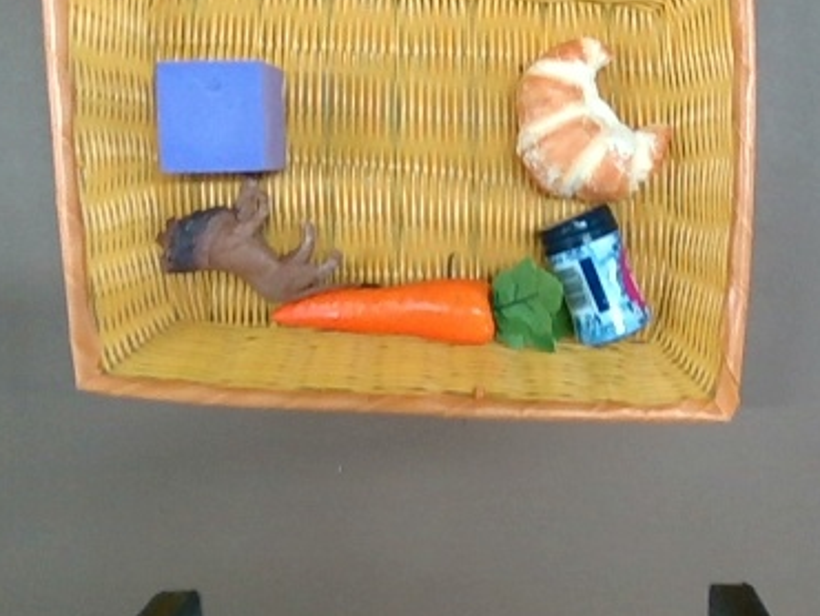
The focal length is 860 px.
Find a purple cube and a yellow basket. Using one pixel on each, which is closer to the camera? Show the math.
Purple cube: pixel (218, 107), depth ≈ 47.9 cm
Yellow basket: pixel (402, 16), depth ≈ 52.9 cm
Comparison: 47.9 < 52.9
Closer to the camera: purple cube
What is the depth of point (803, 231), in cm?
55.0
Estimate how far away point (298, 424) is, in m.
0.56
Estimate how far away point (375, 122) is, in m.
0.54
